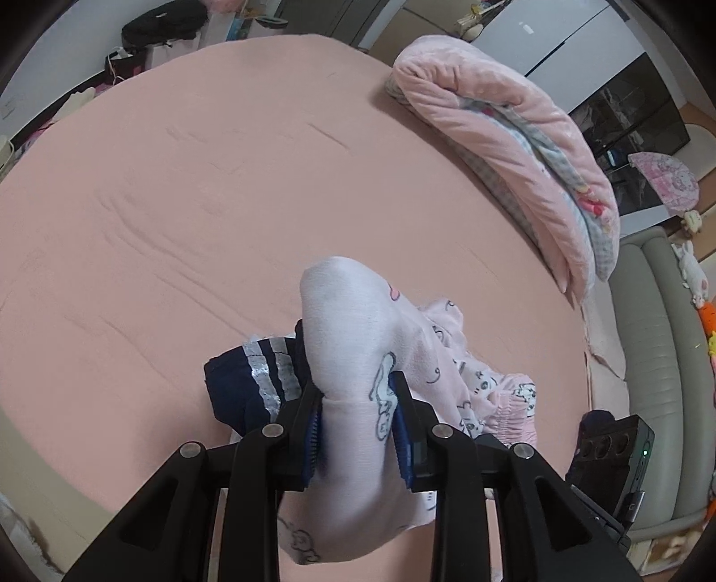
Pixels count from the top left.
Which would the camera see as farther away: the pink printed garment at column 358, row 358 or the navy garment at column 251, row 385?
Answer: navy garment
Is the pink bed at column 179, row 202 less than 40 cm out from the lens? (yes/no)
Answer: yes
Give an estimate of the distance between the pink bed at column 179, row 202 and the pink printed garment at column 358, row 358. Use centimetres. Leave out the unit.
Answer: 30.4
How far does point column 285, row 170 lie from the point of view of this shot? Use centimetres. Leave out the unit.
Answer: 35.6
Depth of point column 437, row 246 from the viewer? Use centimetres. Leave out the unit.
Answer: 45.0
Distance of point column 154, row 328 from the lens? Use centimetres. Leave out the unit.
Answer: 20.6
